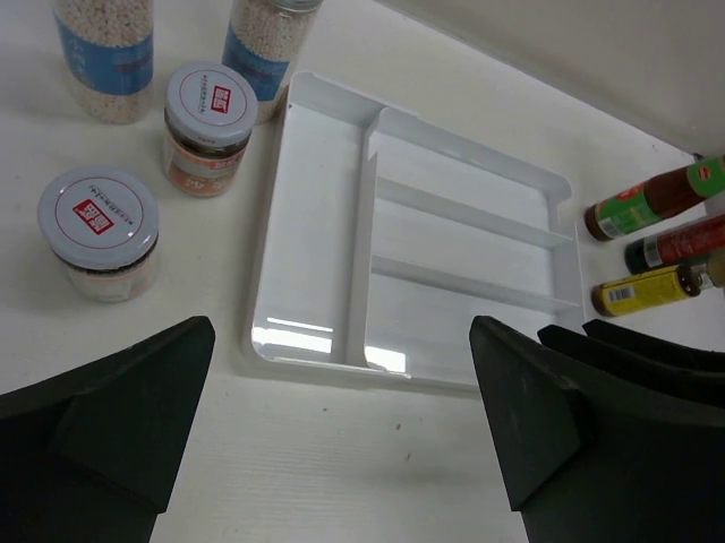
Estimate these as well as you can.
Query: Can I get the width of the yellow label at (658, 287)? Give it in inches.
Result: The yellow label at (658, 287) measures 1.5 in across.
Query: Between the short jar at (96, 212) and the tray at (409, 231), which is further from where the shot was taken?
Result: Of the tray at (409, 231) and the short jar at (96, 212), the one sitting further away is the tray.
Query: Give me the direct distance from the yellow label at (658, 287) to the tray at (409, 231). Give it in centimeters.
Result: As the crow flies, the yellow label at (658, 287) to the tray at (409, 231) is 28.6 cm.
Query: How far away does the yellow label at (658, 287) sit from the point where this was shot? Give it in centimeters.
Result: The depth of the yellow label at (658, 287) is 48.1 cm.
